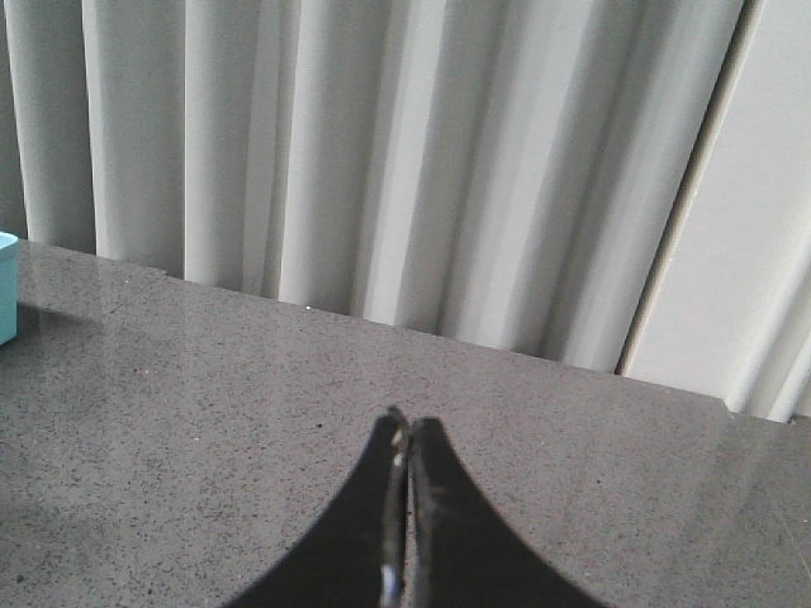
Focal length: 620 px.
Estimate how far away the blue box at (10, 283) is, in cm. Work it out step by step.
Physical size ≈ 10.1 cm
Endpoints: (10, 233), (10, 340)
Size in pixels = 340 - 233 = 107 px
Depth = focal length × physical size / size in pixels = 620 × 10.1 / 107 = 58.5 cm
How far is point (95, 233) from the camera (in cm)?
80.2
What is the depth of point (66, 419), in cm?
51.2
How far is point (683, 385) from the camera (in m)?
0.70
